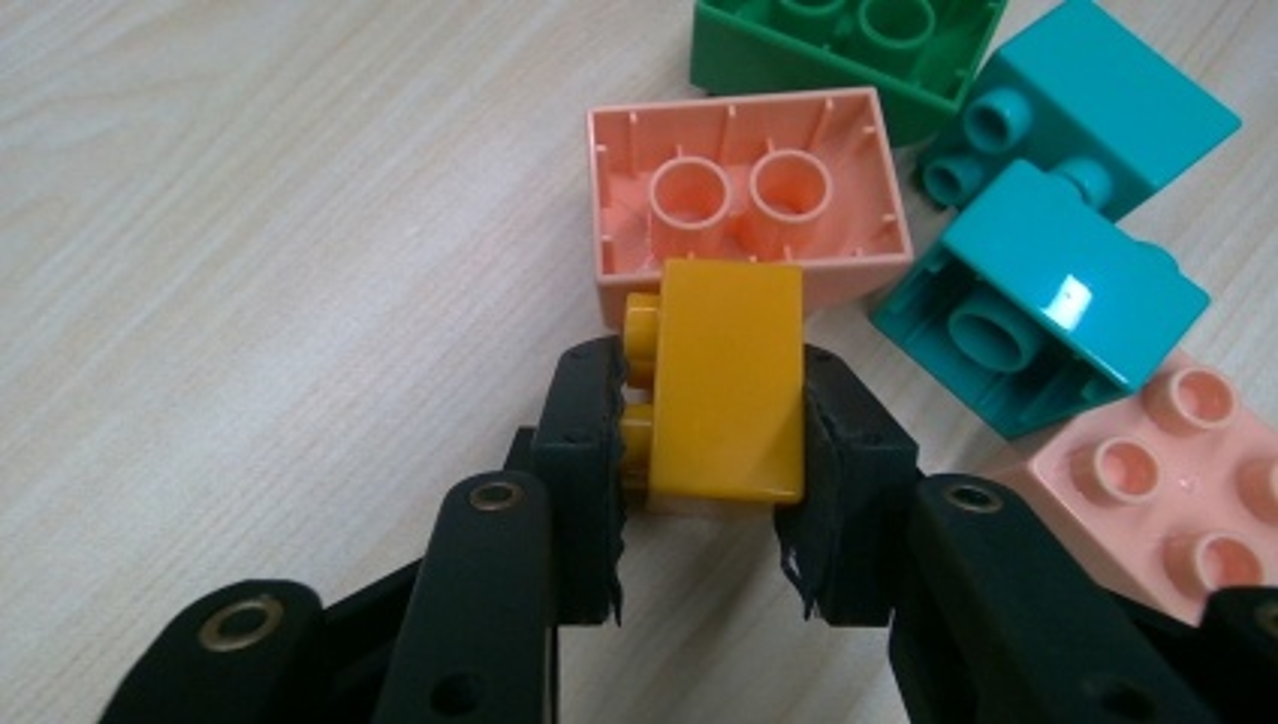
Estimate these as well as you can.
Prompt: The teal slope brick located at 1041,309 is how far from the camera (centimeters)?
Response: 8.7 cm

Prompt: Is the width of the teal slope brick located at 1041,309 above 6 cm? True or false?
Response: false

